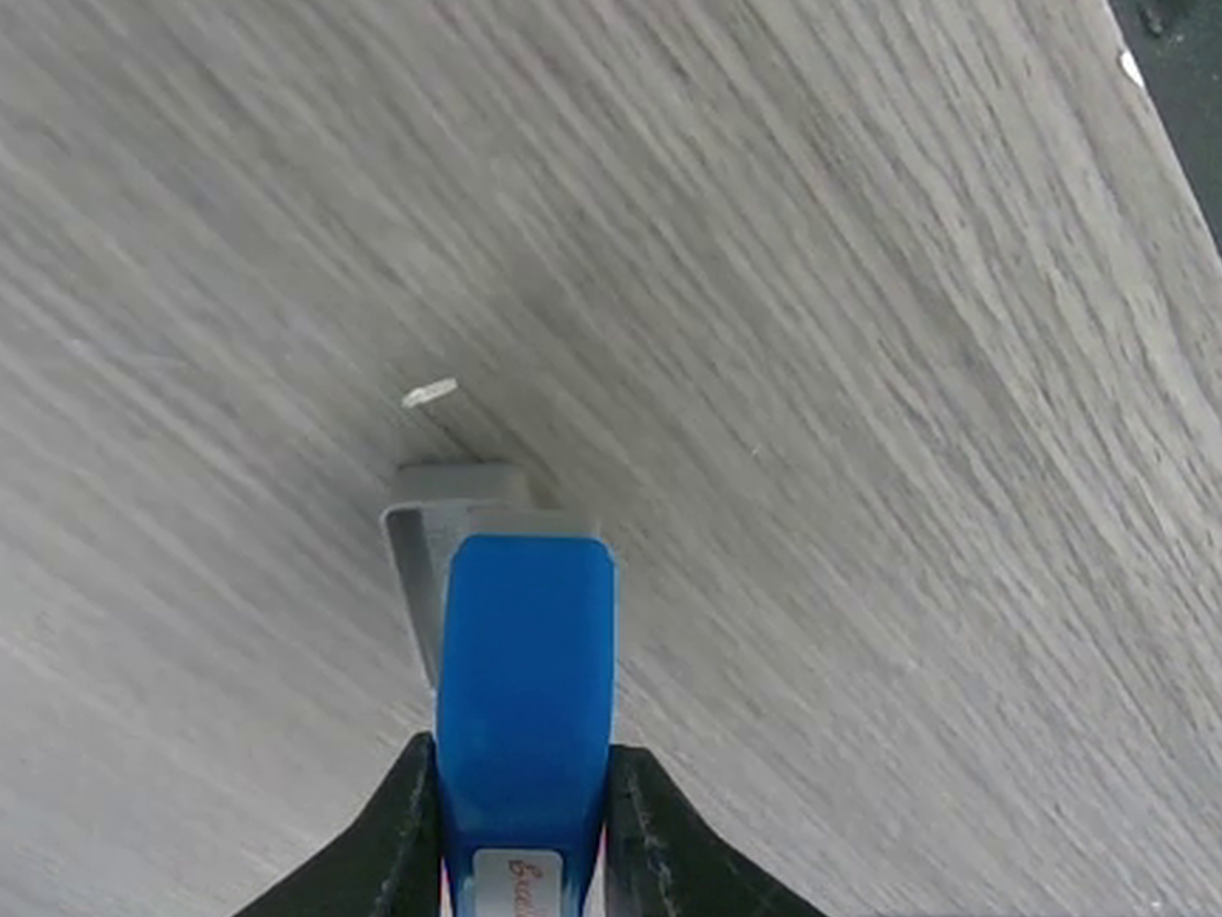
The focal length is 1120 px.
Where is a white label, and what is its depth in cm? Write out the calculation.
Position in the image: (516, 881)
Opposite edges: (476, 904), (561, 904)
Size in pixels = 561 - 476 = 85 px
Real size: about 1.1 cm
Depth = focal length * real size / size in pixels = 1120 * 1.1 / 85 = 14.5 cm
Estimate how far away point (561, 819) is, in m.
0.126
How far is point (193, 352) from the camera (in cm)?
16.0
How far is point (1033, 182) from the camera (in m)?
0.135
